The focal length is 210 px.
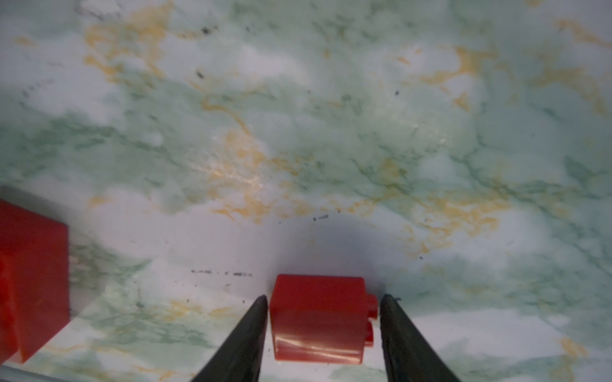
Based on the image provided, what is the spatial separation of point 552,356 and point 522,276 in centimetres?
5.8

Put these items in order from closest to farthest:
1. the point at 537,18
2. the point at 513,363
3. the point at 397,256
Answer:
the point at 537,18
the point at 397,256
the point at 513,363

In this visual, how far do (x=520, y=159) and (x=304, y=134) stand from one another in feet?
0.246

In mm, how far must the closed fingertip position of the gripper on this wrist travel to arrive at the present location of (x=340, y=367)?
51

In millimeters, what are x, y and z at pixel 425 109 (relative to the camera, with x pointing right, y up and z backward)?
(34, 23, -69)

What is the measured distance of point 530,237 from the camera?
8.5 cm

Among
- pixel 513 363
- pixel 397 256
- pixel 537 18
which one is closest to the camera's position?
pixel 537 18

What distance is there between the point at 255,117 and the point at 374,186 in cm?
4.8

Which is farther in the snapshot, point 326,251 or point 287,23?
point 326,251

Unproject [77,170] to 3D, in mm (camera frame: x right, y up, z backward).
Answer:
(-92, 6, -81)

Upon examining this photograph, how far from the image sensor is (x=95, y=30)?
2.53 inches

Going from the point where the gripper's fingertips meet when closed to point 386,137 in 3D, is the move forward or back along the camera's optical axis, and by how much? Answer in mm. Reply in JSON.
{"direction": "back", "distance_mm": 21}

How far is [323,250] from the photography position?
0.296ft

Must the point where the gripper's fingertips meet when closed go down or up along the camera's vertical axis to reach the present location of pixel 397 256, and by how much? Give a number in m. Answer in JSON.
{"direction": "up", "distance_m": 0.023}

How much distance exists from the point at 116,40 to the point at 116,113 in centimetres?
2.1

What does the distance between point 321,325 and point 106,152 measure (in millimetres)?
101

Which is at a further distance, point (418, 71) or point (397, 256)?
point (397, 256)

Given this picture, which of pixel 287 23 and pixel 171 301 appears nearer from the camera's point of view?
pixel 287 23

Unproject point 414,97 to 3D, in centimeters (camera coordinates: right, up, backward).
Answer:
(3.0, 2.7, -6.8)

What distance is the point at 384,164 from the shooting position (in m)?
0.076

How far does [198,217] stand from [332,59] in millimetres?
75

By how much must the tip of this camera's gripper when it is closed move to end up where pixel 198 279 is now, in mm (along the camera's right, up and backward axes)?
(-55, 10, -4)

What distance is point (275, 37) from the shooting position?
0.064 meters

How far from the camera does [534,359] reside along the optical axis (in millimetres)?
110

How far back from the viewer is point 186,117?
2.85 inches

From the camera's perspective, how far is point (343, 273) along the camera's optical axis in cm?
9.4

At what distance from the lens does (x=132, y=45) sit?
66 millimetres
